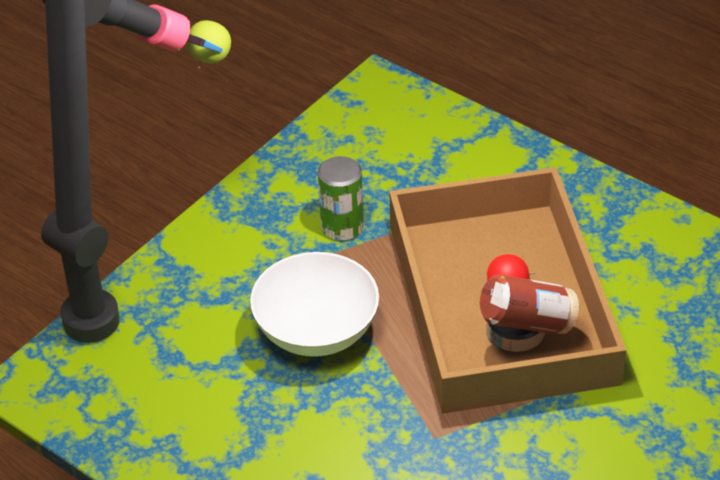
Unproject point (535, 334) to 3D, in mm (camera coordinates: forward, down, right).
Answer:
(2567, 135, 250)

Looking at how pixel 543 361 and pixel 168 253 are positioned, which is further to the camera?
pixel 168 253

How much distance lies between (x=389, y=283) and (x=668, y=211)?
45.6 cm

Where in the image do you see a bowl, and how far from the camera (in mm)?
(314, 303), 2659 mm

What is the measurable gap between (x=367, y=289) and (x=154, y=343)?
0.320 metres

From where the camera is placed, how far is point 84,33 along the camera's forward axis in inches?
90.98

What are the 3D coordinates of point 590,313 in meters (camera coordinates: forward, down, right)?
(2.627, 0.108, 0.336)

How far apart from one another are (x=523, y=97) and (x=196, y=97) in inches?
29.42

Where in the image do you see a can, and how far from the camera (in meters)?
[340,198], 2.691 meters

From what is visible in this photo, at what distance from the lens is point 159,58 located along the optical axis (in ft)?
13.884

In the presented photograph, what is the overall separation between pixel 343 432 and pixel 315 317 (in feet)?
0.711

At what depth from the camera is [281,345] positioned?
2.543m

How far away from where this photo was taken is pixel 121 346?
261.7cm

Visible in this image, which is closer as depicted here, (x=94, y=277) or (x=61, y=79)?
(x=61, y=79)

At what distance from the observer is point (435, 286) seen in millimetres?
2681

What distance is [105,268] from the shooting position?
374.7 centimetres

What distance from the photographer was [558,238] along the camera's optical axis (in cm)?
274.6

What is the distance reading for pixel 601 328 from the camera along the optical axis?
2.576 m

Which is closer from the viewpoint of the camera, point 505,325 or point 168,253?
point 505,325
